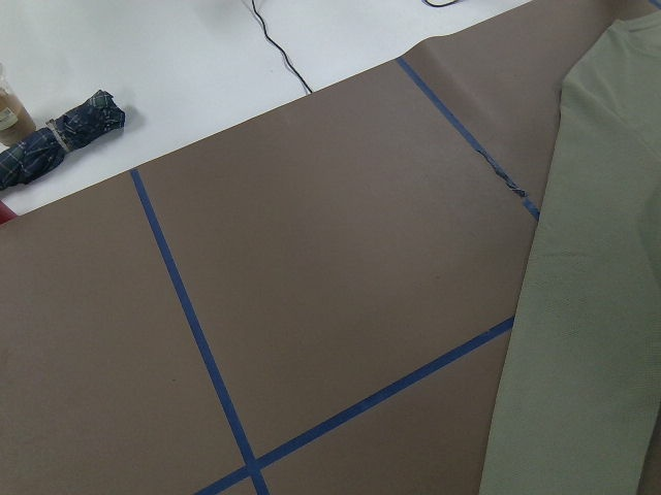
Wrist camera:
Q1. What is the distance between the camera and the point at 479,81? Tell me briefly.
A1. 26.0 inches or so.

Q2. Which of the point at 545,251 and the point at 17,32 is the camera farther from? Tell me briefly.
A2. The point at 17,32 is farther.

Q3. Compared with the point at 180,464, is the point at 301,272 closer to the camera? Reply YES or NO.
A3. NO.

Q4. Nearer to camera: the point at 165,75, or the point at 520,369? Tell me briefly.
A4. Looks like the point at 520,369.

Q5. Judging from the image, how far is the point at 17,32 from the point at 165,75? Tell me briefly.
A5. Estimated: 13.7 inches.

